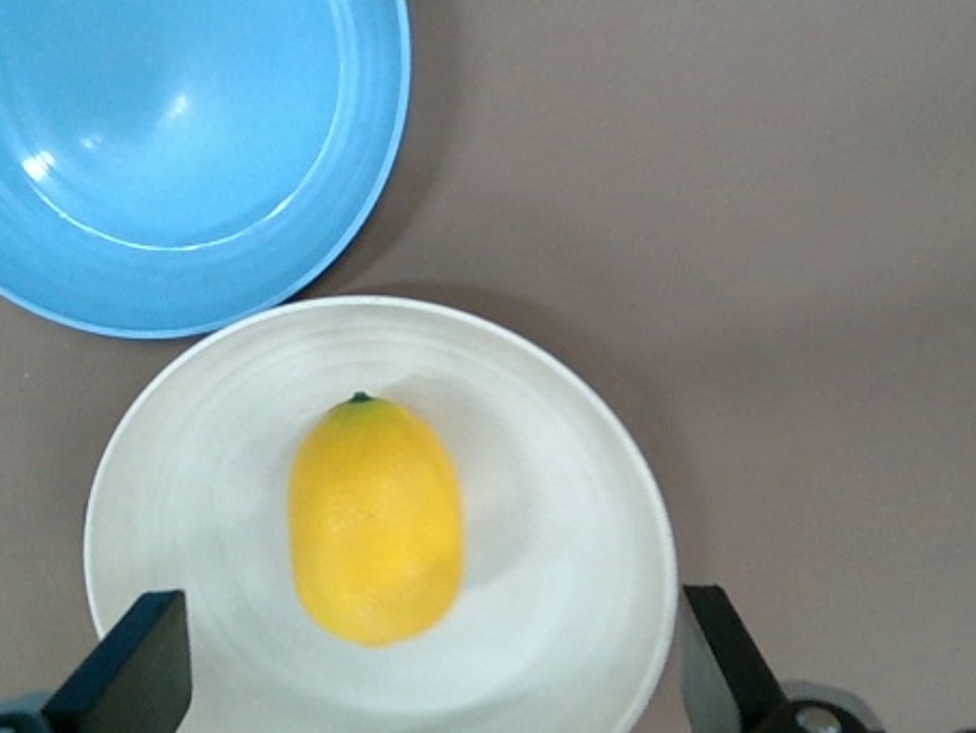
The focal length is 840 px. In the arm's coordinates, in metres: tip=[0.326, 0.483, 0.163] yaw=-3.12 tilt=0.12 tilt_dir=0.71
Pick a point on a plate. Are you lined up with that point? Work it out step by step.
Plate: at (488, 714)
Where the gripper would land: (490, 396)
Error right in the picture ≈ -0.003 m
Error up in the picture ≈ -0.133 m
Picture right, in the arm's axes = (cos(yaw), sin(yaw)) = (cos(-3.12), sin(-3.12)) = (-1.000, -0.022)
Picture up, in the arm's axes = (-sin(yaw), cos(yaw)) = (0.022, -1.000)
Move = error right × picture right + error up × picture up = -0.003 × (-1.000, -0.022) + (-0.133) × (0.022, -1.000) = (0.000, 0.133) m
Goal = tip + move = (0.326, 0.483) + (0.000, 0.133) = (0.326, 0.616) m
Distance to move = √(0.000² + 0.133²) = 0.133 m
Lined up (within 0.02 m)? 0.133 ≥ 0.02, so no
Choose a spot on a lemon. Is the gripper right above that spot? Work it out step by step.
Lemon: at (378, 520)
Where the gripper would land: (490, 396)
Error right in the picture ≈ -0.033 m
Error up in the picture ≈ -0.027 m
Picture right, in the arm's axes = (cos(yaw), sin(yaw)) = (cos(-3.12), sin(-3.12)) = (-1.000, -0.022)
Picture up, in the arm's axes = (-sin(yaw), cos(yaw)) = (0.022, -1.000)
Move = error right × picture right + error up × picture up = -0.033 × (-1.000, -0.022) + (-0.027) × (0.022, -1.000) = (0.032, 0.028) m
Goal = tip + move = (0.326, 0.483) + (0.032, 0.028) = (0.358, 0.511) m
Distance to move = √(0.032² + 0.028²) = 0.043 m
Lined up (within 0.02 m)? 0.043 ≥ 0.02, so no
